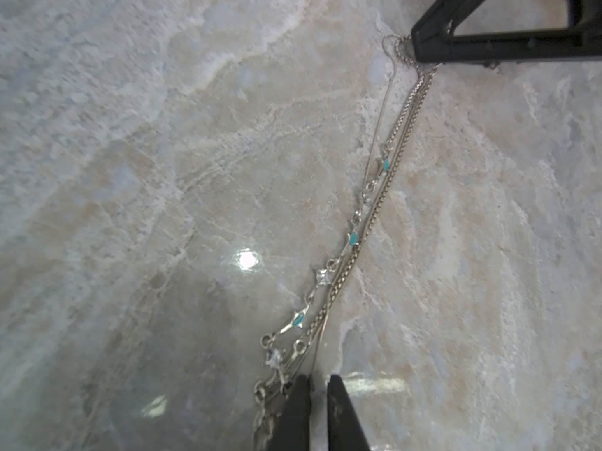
Is the point at x=577, y=149 at a shallower depth than the point at x=264, y=107?
1: Yes
2: No
=> 2
Does the point at x=502, y=306 sit beyond the 5.4 centimeters mark from the camera?
1: No
2: Yes
=> 2
How much farther from the camera is the point at x=503, y=267 than the point at x=190, y=185?
1: 5.2 centimeters
2: 3.4 centimeters
=> 2
Tell me the distance from the camera to the point at x=156, y=268.
1: 4.9 centimeters
2: 9.3 centimeters
=> 2
Report the point-to-point distance between the point at x=156, y=268 and the point at x=502, y=306.
1: 7.4 centimeters
2: 15.4 centimeters
=> 2
From this vantage point, how far off is the point at x=267, y=363?
1: 5.5 centimeters
2: 17.0 centimeters
3: 9.6 centimeters
=> 3
What's the as-the-crow-flies distance from the point at x=190, y=185 to the point at x=577, y=149?
1: 3.2 centimeters
2: 12.2 centimeters
3: 6.3 centimeters
4: 23.9 centimeters
=> 4
